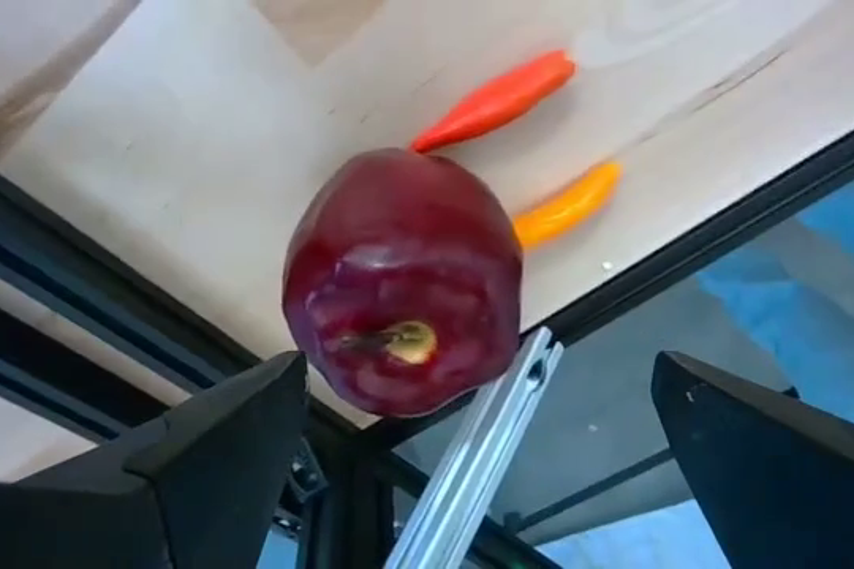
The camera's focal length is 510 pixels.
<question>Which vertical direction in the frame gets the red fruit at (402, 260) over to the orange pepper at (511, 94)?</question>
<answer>Up</answer>
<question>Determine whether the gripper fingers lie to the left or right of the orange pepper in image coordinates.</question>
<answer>Left</answer>
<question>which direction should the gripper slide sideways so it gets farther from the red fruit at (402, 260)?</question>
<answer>Right</answer>
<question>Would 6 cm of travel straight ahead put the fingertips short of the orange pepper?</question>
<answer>Yes</answer>
